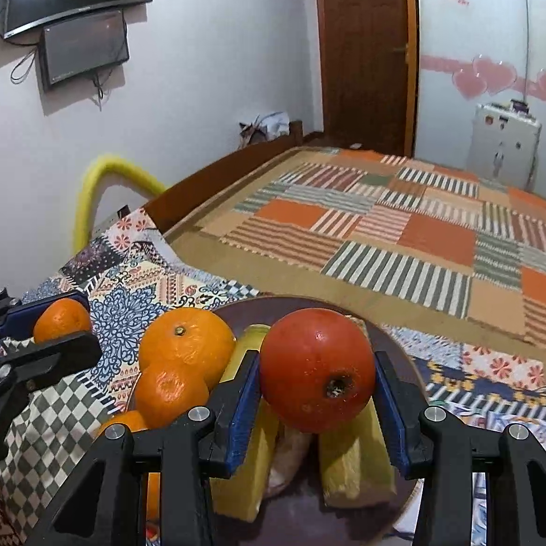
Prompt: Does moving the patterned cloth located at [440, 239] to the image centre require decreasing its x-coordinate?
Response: Yes.

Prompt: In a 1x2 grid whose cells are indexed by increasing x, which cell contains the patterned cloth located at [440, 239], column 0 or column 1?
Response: Column 1.

